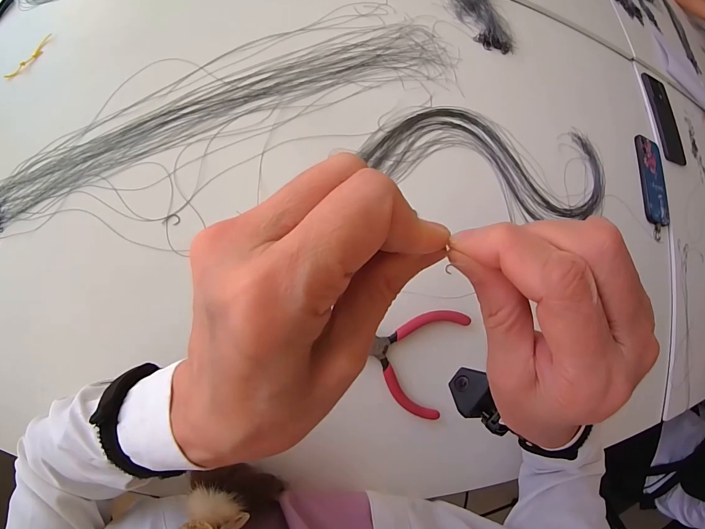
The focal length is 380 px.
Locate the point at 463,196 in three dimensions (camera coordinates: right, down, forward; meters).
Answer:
(0.134, -0.080, 0.440)

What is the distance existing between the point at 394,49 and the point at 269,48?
0.417 feet

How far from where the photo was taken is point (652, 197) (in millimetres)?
419

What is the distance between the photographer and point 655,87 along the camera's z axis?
466 millimetres

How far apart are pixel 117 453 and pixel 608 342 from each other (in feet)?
0.642

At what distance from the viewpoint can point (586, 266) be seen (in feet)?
0.302

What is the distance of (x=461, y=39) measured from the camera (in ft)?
1.201

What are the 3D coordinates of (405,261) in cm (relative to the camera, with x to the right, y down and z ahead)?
(1.7, -0.1, 12.3)

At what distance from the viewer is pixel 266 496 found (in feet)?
0.741

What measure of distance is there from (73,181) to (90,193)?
2.3 centimetres

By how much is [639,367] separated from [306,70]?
33.9 centimetres

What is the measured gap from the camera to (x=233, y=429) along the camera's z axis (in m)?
0.108

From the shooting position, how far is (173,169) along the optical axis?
0.286 meters

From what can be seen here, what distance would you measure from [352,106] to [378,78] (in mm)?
44

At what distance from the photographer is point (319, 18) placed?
0.330 metres

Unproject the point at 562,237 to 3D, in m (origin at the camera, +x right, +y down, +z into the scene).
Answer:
(0.060, -0.007, 0.098)

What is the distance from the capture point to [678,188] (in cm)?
45.6

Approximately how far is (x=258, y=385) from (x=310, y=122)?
10.58 inches
